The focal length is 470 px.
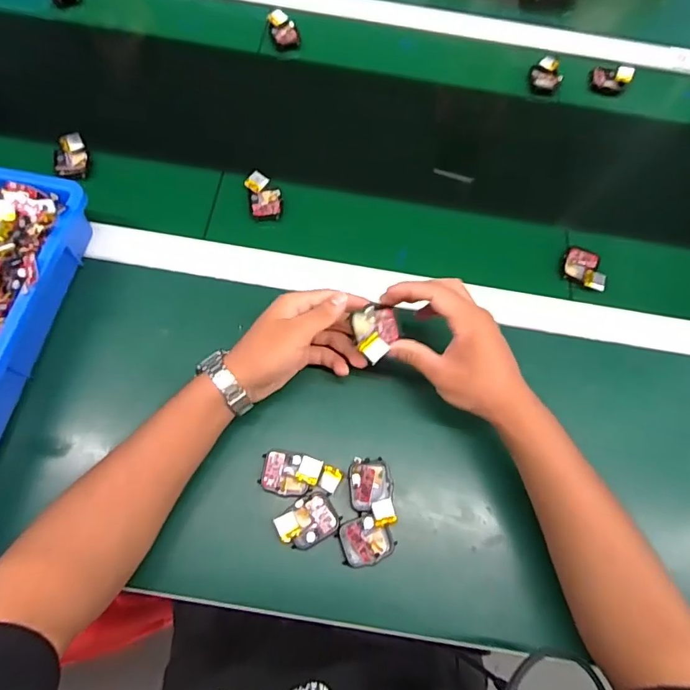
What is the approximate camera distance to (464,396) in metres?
0.378

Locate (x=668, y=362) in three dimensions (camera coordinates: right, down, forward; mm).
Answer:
(326, 18, 472)

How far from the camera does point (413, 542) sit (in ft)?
1.359

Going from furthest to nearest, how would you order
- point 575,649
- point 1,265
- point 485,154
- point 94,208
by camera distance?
point 485,154 → point 94,208 → point 1,265 → point 575,649

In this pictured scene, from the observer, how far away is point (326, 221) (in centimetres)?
52.5

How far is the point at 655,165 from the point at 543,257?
1.669 feet

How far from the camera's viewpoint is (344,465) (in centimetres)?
43.2

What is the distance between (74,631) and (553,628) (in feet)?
1.201

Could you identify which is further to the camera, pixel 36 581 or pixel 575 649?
pixel 575 649

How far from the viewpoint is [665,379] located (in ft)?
1.546

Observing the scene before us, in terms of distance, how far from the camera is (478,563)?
1.341 ft

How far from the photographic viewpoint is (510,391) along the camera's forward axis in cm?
36.9

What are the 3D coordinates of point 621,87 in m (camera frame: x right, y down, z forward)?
(0.367, -0.342, 0.623)

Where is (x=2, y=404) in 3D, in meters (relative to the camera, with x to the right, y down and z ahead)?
(-0.294, 0.051, 0.403)

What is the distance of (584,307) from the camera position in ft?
1.890

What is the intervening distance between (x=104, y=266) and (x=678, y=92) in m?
0.805

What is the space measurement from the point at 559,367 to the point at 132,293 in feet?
1.503

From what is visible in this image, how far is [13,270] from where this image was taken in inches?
16.56

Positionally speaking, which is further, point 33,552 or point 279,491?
point 279,491

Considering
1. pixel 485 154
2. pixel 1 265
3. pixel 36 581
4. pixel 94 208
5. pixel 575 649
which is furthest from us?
pixel 485 154

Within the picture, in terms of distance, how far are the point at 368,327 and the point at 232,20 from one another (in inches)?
19.99

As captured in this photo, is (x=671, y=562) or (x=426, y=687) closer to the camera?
(x=426, y=687)

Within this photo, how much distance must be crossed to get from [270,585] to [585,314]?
1.508 ft
